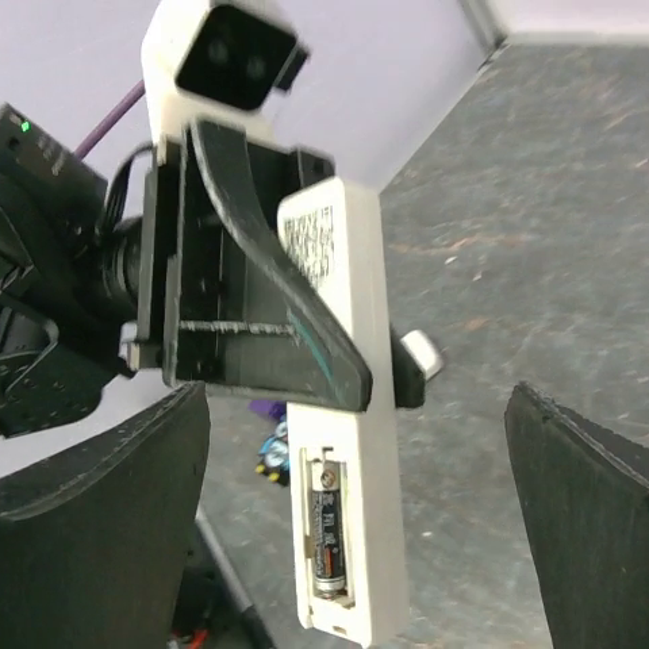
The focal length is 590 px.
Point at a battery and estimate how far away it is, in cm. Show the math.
Pixel: (329, 555)
Endpoints: (323, 461), (331, 597)
Size in pixels = √((331 − 323)² + (597 − 461)²) = 136 px
Physical size ≈ 4.3 cm
Distance from the camera = focal length × physical size / size in pixels = 590 × 4.3 / 136 = 18.7 cm
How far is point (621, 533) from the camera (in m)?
0.082
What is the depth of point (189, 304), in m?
0.213
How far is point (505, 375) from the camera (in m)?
0.511
